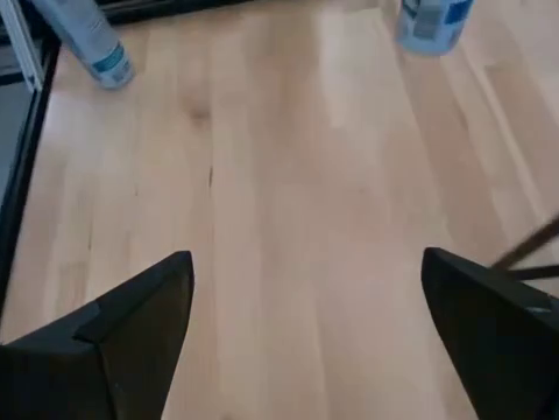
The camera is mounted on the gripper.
Which of the two, pixel (232, 85) or pixel (395, 166), is further from the camera?
a. pixel (232, 85) b. pixel (395, 166)
=> a
For this photo, is pixel (526, 169) or pixel (316, 93) closer to the camera?
a. pixel (526, 169) b. pixel (316, 93)
=> a
In this image, which is closer: pixel (479, 56) or pixel (554, 166)?
a. pixel (554, 166) b. pixel (479, 56)
=> a
What's the z-distance of pixel (298, 155) from the camera?
a. 210 mm b. 1794 mm c. 878 mm d. 429 mm
=> d
